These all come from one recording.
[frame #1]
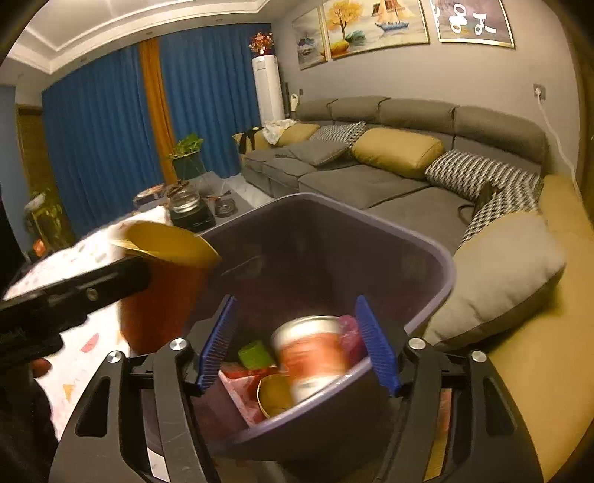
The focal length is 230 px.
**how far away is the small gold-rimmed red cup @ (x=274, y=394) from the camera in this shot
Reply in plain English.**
It's about 0.21 metres away.

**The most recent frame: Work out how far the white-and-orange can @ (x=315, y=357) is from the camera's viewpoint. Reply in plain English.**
I'd estimate 0.18 metres.

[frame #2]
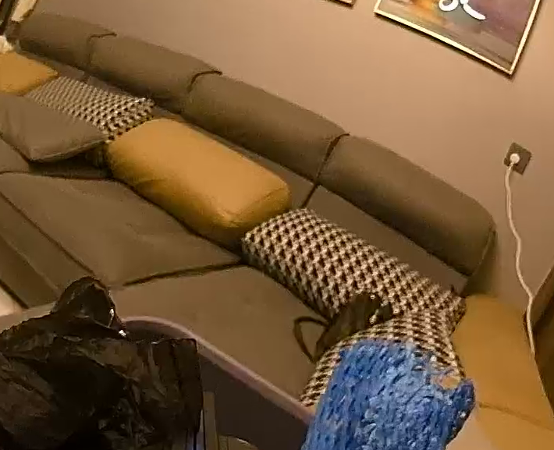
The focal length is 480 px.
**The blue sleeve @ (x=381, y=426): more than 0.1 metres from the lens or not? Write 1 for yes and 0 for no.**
1

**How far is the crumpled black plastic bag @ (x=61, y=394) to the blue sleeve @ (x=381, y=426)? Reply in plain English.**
It comes to 0.12 metres.

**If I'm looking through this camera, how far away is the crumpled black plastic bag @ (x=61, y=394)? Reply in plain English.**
0.10 metres or so.

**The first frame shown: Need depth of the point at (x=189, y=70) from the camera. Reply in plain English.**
2.22 metres from the camera.

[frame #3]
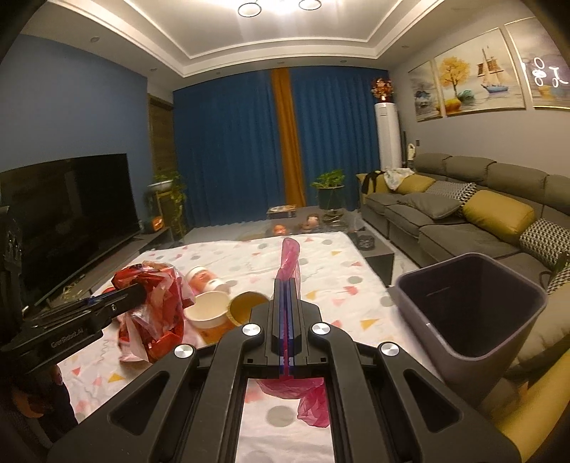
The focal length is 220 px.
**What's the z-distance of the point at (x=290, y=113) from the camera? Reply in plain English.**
Roughly 3.03 metres from the viewpoint.

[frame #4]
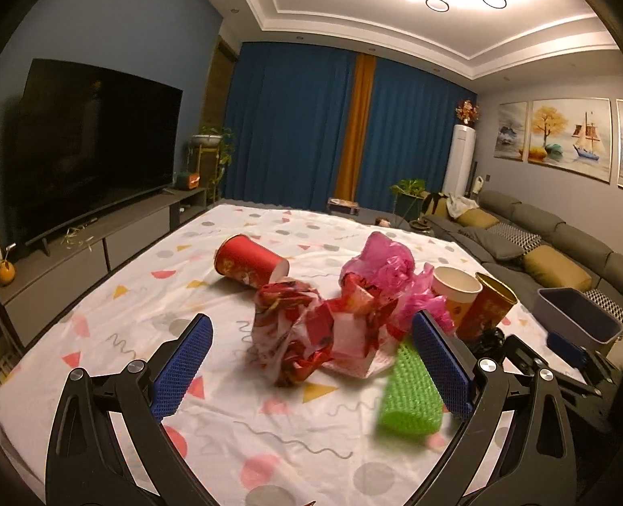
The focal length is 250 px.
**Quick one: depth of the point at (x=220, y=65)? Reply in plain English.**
The depth is 2.31 metres.

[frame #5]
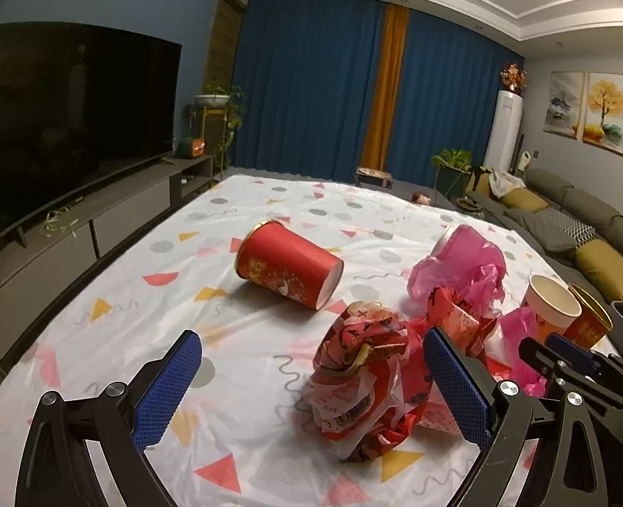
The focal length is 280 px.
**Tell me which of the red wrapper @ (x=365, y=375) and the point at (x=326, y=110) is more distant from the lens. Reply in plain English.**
The point at (x=326, y=110) is more distant.

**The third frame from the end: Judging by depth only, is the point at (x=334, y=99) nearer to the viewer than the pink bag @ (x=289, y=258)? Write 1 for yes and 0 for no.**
0

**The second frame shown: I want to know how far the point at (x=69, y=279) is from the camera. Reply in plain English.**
The depth is 1.10 metres.

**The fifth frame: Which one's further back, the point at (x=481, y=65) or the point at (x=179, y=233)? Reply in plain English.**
The point at (x=481, y=65), by depth.

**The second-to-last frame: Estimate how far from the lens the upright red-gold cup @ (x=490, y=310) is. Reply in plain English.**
Roughly 0.25 metres.

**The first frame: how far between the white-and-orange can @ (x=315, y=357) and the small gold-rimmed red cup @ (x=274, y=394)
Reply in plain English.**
~0.08 metres

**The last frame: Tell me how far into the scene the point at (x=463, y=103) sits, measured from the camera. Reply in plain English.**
2.65 metres.

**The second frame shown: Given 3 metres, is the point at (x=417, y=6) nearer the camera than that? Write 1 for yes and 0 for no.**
1

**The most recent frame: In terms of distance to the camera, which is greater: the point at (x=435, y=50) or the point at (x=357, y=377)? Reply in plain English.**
It would be the point at (x=435, y=50).

